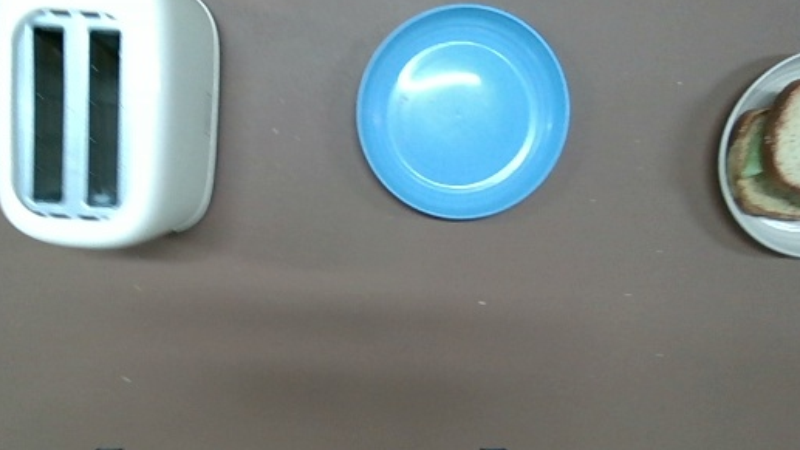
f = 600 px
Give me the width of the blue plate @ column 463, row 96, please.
I'd estimate 19.7 cm.
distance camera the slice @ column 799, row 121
Estimated at 51.3 cm.
